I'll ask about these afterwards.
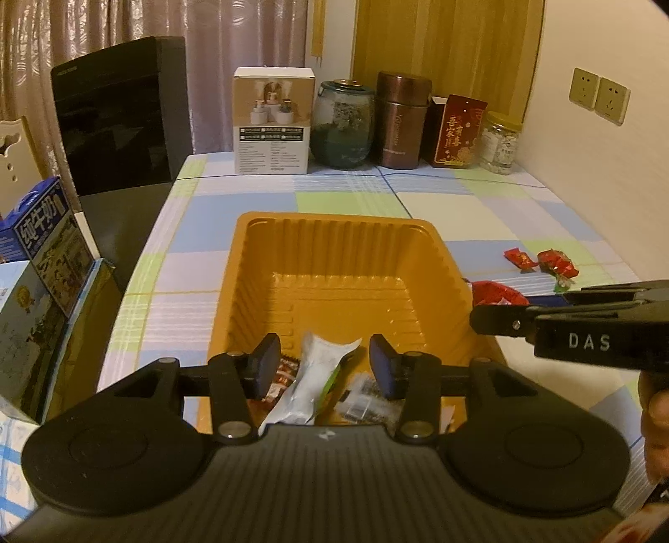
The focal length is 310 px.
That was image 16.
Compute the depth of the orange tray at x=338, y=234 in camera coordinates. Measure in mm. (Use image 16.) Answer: 332 millimeters
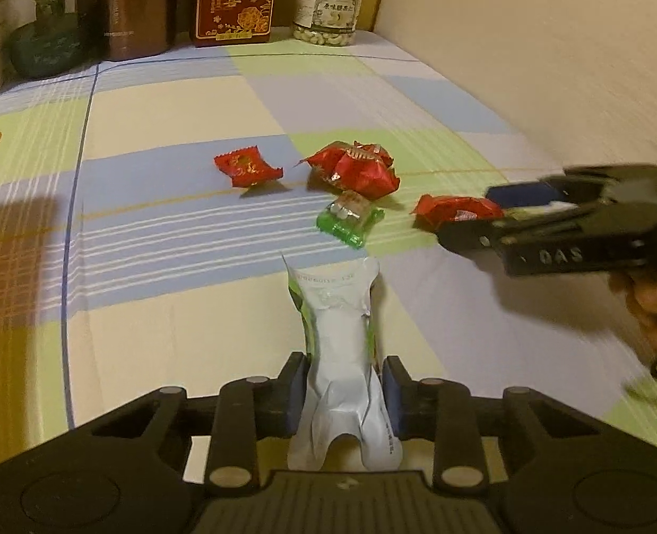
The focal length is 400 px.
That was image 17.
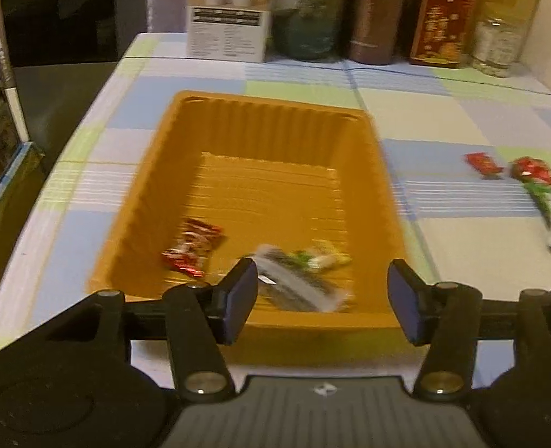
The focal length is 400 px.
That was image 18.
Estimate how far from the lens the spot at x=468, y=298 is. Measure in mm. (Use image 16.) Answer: 254 millimeters
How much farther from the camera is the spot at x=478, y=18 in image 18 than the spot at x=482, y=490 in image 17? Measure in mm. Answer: 627 millimeters
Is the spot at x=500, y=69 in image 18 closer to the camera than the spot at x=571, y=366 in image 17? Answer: no
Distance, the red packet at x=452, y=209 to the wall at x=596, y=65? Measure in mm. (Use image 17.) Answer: 277 millimeters
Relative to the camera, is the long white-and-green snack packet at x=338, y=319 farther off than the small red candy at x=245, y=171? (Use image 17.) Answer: no
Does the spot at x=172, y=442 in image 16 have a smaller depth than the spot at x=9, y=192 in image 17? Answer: yes
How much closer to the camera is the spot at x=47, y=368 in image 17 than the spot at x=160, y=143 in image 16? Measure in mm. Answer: 483 millimeters
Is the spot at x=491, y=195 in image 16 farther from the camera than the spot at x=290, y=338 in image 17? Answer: yes
